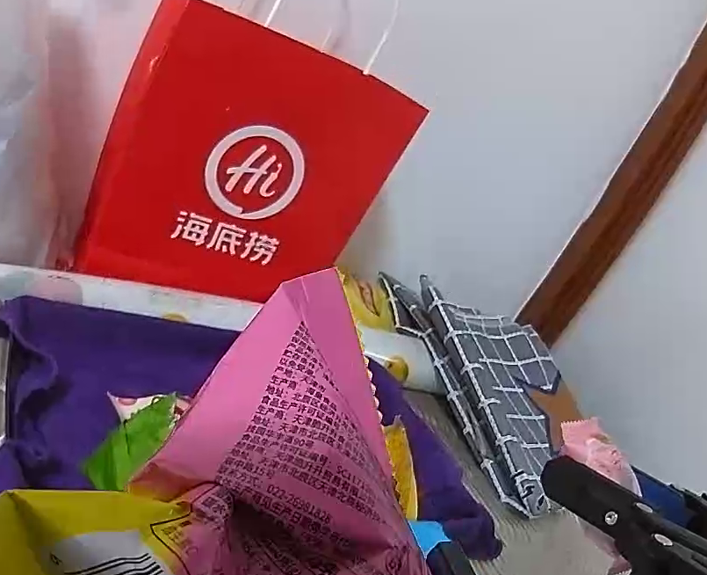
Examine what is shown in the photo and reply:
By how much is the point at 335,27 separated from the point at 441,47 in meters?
0.127

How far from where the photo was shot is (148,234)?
433 mm

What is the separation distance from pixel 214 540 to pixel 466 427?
0.512 meters

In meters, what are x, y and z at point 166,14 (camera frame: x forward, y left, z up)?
(0.383, 0.142, 0.231)

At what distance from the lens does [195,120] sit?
399 millimetres

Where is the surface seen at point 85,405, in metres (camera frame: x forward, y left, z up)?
(0.315, 0.175, -0.071)

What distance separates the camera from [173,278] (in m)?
0.460

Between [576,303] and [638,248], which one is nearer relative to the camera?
[638,248]

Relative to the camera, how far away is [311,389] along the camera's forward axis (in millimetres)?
80

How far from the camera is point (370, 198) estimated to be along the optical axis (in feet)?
1.626

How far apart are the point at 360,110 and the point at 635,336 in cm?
55.7

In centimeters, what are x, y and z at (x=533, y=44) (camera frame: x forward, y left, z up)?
(60.0, -22.3, 31.2)

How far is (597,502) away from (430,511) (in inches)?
9.42

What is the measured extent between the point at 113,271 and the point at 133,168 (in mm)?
94

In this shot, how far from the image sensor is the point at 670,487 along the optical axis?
199 millimetres

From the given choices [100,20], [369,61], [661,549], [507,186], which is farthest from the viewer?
[507,186]

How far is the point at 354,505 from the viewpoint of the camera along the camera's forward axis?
0.255 ft

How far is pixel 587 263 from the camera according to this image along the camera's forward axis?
810 mm

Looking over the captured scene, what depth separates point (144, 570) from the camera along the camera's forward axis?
0.052 metres

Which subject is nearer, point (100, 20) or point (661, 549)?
point (661, 549)

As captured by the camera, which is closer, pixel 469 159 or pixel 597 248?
pixel 469 159

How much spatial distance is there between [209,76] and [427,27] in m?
0.275

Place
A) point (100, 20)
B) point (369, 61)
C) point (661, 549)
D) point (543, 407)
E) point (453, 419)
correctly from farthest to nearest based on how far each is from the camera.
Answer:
point (543, 407) > point (453, 419) > point (369, 61) > point (100, 20) > point (661, 549)
